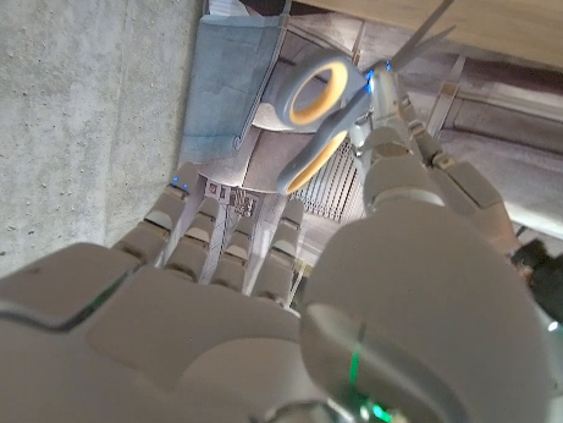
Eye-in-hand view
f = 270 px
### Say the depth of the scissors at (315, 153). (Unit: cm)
21.9 centimetres

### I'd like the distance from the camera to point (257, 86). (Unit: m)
0.665 metres

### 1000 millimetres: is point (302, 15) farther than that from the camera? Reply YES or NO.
NO

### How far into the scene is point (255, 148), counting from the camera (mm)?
702 millimetres

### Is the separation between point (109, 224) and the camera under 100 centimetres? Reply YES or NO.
YES

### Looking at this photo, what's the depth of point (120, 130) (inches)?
24.5 inches

